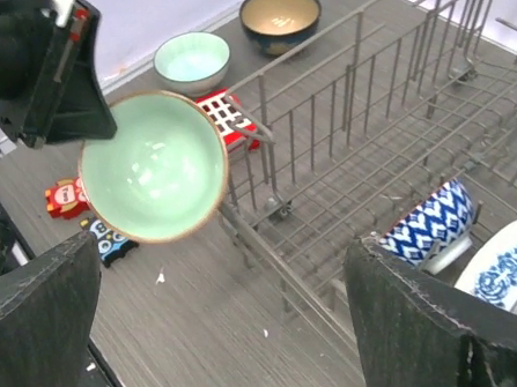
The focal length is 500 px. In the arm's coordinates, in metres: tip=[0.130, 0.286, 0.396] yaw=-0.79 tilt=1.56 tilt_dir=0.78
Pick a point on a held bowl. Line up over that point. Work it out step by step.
Held bowl: at (154, 168)
Spot straight below the gripper: below the picture
Gap right in the picture ≈ -0.085 m
Gap up in the picture ≈ 0.204 m
Picture right, in the arm's axes = (cos(yaw), sin(yaw)) = (cos(-0.79), sin(-0.79)) = (0.704, -0.710)
Picture up, in the arm's axes = (-sin(yaw), cos(yaw)) = (0.710, 0.704)
Move = gap right · picture right + gap up · picture up = -0.085 · (0.704, -0.710) + 0.204 · (0.710, 0.704) = (0.085, 0.204) m
Target = tip + move = (0.130, 0.286) + (0.085, 0.204) = (0.215, 0.490) m
Length of the move = √(0.085² + 0.204²) = 0.221 m
Already lined up (within 0.02 m)? 0.221 ≥ 0.02, so no
